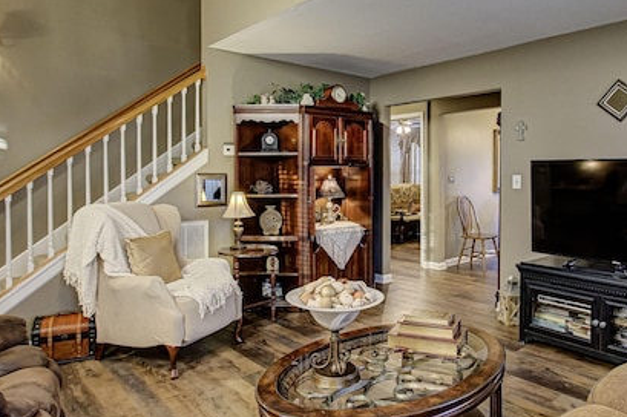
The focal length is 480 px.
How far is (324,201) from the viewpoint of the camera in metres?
5.11

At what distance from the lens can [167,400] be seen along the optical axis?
2.73m

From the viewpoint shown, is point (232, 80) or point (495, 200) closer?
point (232, 80)

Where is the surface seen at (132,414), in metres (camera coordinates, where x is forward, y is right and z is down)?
(2.58, -0.94, 1.08)

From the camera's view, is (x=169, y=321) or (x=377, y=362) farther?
(x=169, y=321)

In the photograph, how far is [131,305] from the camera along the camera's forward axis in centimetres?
317

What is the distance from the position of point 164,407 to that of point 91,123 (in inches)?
122

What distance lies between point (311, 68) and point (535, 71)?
2.28m

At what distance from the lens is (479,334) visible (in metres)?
2.18

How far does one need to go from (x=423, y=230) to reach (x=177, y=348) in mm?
4426

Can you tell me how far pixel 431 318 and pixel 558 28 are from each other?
283 centimetres

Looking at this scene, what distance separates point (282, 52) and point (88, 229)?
2409 millimetres

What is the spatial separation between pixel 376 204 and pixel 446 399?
4254 millimetres

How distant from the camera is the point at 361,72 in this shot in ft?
17.9

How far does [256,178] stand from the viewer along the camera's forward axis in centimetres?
486

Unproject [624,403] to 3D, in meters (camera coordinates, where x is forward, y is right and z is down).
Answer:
(1.58, 1.09, 0.68)

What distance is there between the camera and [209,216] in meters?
4.48

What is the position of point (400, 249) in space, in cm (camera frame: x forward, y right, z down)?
(845, 157, 73)

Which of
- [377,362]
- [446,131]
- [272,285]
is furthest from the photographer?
[446,131]

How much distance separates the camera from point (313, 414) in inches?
59.6

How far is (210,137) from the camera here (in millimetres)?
4487

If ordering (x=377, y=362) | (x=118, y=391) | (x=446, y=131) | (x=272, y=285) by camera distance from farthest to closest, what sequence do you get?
1. (x=446, y=131)
2. (x=272, y=285)
3. (x=118, y=391)
4. (x=377, y=362)

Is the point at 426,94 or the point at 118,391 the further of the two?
the point at 426,94
